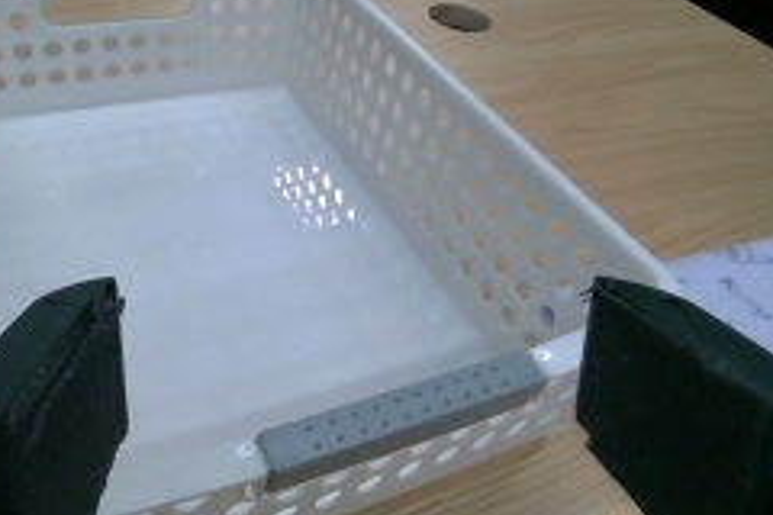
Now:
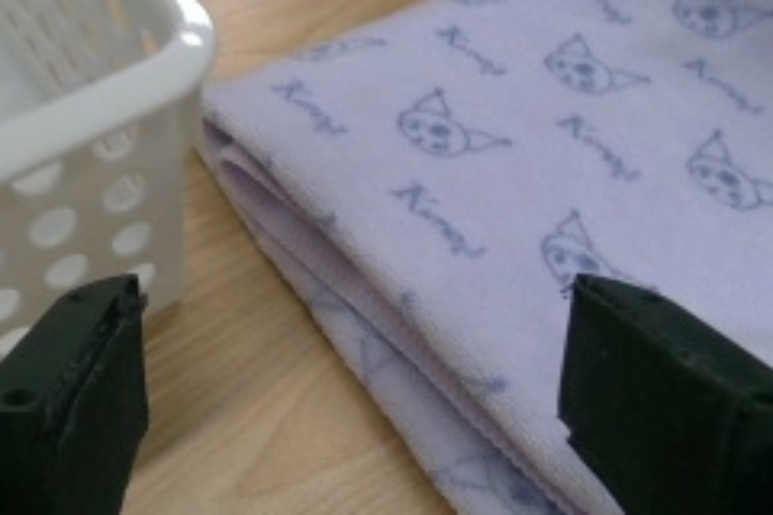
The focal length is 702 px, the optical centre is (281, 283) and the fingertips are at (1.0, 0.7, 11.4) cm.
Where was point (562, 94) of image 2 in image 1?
out of view
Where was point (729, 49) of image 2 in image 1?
out of view
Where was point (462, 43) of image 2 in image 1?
[737, 291]
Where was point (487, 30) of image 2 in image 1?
[754, 284]
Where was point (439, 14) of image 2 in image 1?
[717, 266]
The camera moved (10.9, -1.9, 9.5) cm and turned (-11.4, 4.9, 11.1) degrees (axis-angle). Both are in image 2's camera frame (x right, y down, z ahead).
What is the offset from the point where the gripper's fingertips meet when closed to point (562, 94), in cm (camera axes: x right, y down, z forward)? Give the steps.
Same point in image 1: out of view, so can't triangulate
Depth by eye: about 20.4 cm
Right of the camera = (x - centre x) * depth / focal length = (562 - 281) * 20.4 / 702 = 8.2 cm
Down from the camera = (y - centre y) * depth / focal length = (94 - 283) * 20.4 / 702 = -5.5 cm
Offset = (right, down, depth) - fingertips = (8.2, -5.5, 20.4) - (1.0, 0.7, 11.4) = (7.2, -6.2, 9.0) cm
Would closing now pinch that exact spot? no
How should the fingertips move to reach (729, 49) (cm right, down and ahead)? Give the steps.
Same point in image 1: out of view, so can't triangulate
Depth by eye: about 22.2 cm
Right of the camera: about 14.4 cm
Down from the camera: about -7.5 cm
Offset = (right, down, depth) - fingertips = (14.4, -7.5, 22.2) - (1.0, 0.7, 11.4) = (13.4, -8.2, 10.8) cm
Would closing now pinch that exact spot? no
